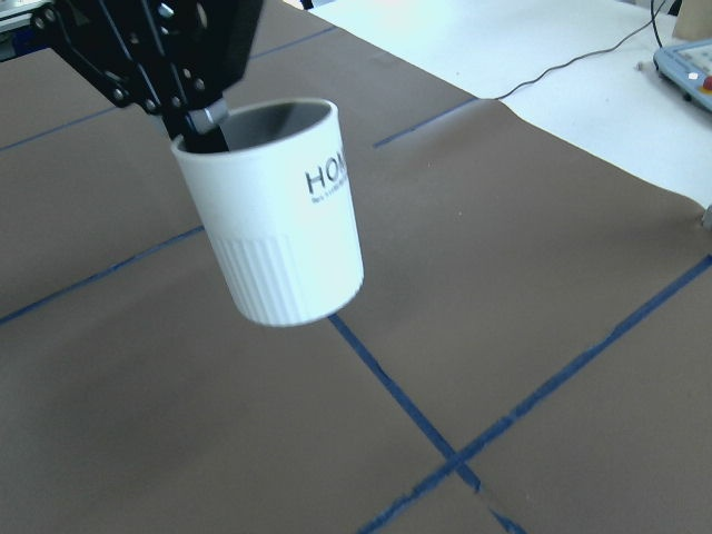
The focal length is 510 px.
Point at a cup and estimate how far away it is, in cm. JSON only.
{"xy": [273, 195], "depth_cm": 25.0}
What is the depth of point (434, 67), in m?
1.08
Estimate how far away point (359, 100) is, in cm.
81.3
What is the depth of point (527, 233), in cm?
56.9
